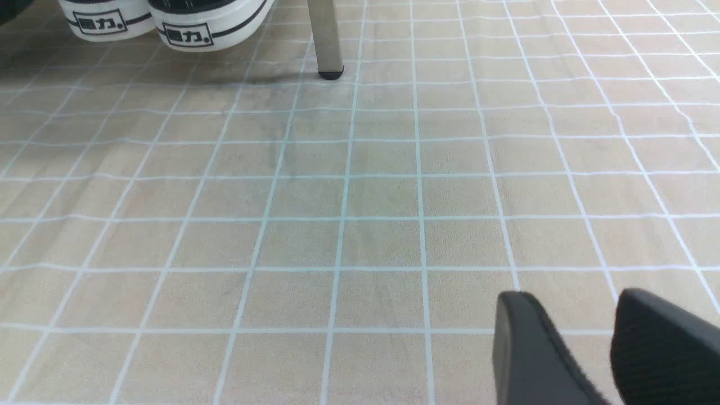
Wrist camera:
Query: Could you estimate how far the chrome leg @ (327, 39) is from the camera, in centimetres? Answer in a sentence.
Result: It's roughly 41.5 centimetres from the lens.
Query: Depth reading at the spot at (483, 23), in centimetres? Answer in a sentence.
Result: It's about 50.3 centimetres away.
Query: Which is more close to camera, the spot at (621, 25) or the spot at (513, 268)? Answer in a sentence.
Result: The closer one is the spot at (513, 268).
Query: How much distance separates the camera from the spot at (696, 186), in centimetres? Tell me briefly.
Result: Roughly 32.6 centimetres.
